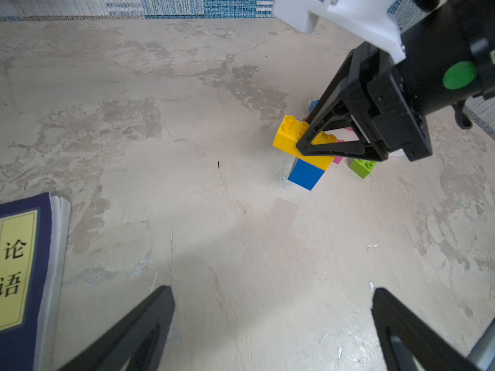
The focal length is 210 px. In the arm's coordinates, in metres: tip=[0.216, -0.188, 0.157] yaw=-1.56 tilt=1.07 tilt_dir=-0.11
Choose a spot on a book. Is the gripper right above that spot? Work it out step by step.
Book: pixel (27, 224)
Spot straight below the gripper: (246, 314)
Offset right in the picture ≈ -0.205 m
Offset up in the picture ≈ 0.064 m
Picture right, in the arm's axes = (cos(yaw), sin(yaw)) = (cos(-1.56), sin(-1.56)) = (0.011, -1.000)
Picture up, in the arm's axes = (-sin(yaw), cos(yaw)) = (1.000, 0.011)
Move = offset right × picture right + offset up × picture up = -0.205 × (0.011, -1.000) + 0.064 × (1.000, 0.011) = (0.062, 0.206) m
Target = tip + move = (0.216, -0.188) + (0.062, 0.206) = (0.278, 0.018) m
Length of the move = √(0.062² + 0.206²) = 0.215 m
Lined up (within 0.02 m)? 0.215 ≥ 0.02, so no
